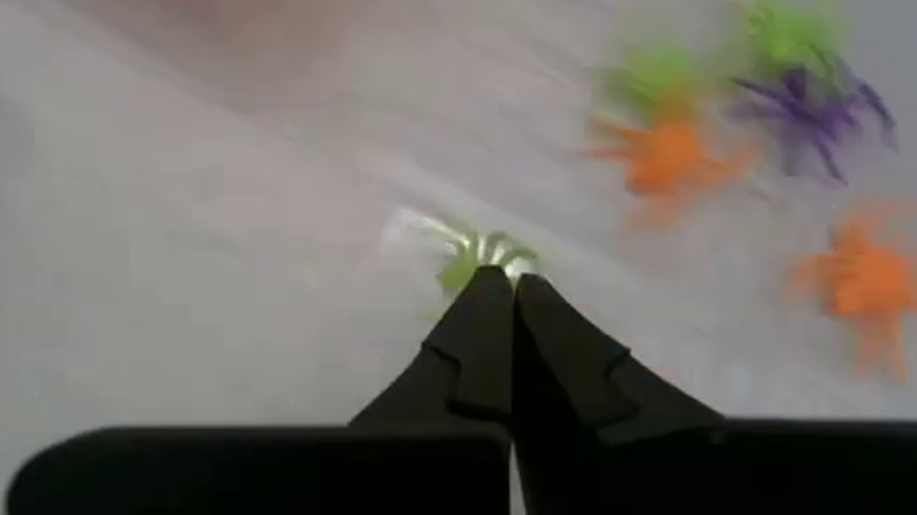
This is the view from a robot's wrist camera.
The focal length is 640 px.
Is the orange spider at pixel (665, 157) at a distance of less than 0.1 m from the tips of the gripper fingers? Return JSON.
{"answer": true}
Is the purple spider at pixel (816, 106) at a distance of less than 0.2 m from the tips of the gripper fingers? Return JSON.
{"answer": true}
